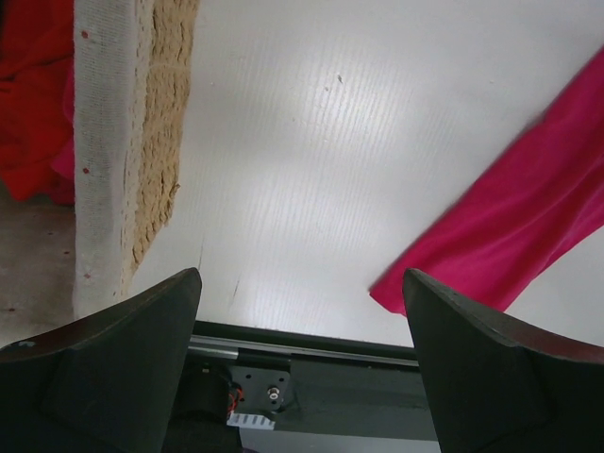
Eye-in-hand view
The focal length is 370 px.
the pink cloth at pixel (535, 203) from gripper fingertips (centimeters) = 30.7
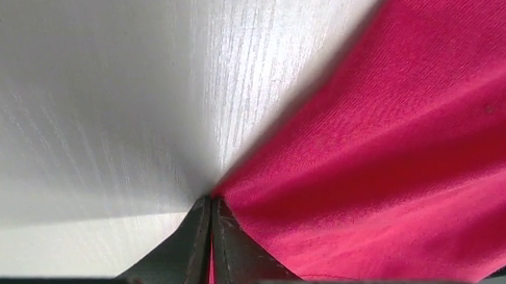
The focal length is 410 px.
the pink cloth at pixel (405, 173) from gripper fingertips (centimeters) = 6.7
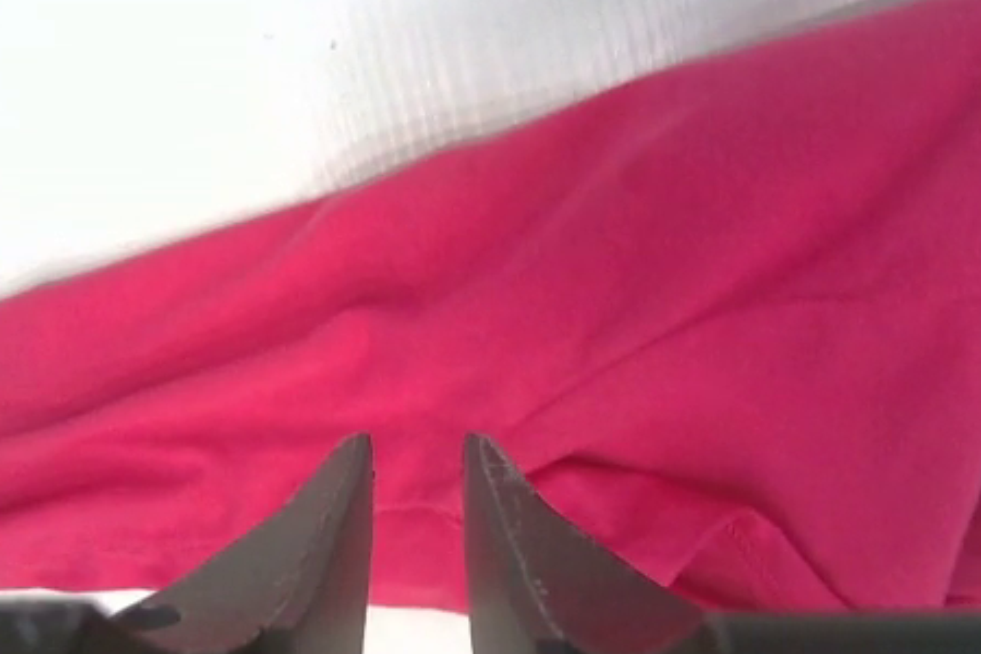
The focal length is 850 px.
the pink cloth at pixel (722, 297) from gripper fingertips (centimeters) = 11.1
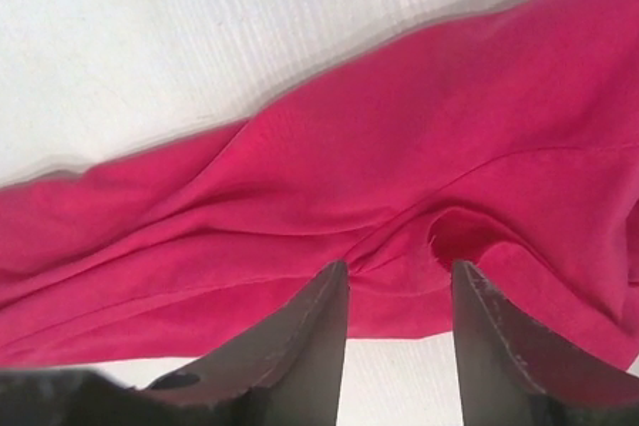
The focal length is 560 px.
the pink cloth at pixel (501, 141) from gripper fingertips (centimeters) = 12.4
